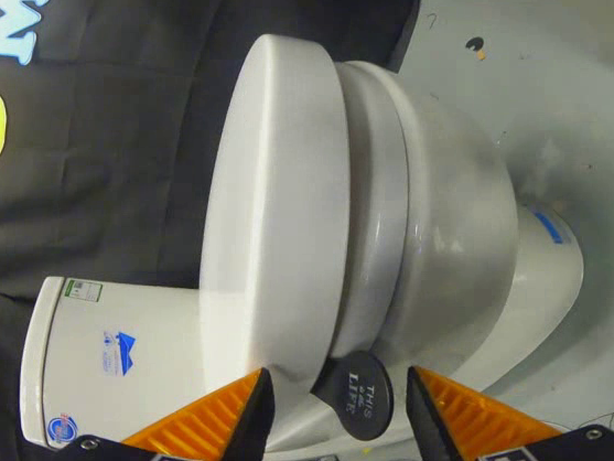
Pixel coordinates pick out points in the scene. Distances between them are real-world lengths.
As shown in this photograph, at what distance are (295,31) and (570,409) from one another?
1145 millimetres

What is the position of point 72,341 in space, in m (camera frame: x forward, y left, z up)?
(0.431, 0.353, -0.187)

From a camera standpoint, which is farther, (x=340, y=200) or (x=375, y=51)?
(x=375, y=51)

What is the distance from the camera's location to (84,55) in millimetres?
766

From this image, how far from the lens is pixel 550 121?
47.3cm

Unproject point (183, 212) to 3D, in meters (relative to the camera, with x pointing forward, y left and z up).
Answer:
(1.052, 0.376, 0.061)

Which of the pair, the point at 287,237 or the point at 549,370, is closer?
the point at 287,237

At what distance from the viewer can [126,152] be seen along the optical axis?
3.049 feet

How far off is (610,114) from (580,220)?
0.657 feet

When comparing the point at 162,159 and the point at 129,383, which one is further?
the point at 162,159

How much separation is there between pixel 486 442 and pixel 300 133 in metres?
0.148

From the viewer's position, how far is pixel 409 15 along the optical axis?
2.909 feet

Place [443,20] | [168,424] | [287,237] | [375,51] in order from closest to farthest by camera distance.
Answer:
[168,424]
[287,237]
[443,20]
[375,51]

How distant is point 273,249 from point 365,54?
1007mm

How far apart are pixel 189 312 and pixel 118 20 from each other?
90.5 cm

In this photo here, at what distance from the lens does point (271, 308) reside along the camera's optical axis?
5.57 inches

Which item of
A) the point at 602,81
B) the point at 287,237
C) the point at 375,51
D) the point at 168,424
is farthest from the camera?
the point at 375,51

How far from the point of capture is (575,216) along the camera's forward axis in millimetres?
425

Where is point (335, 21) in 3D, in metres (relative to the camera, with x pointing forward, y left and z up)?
(0.869, -0.065, 0.684)

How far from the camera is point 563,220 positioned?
43.8 cm

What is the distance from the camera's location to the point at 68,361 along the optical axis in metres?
0.402

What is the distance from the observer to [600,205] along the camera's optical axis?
390 mm

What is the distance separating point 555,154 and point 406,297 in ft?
1.602
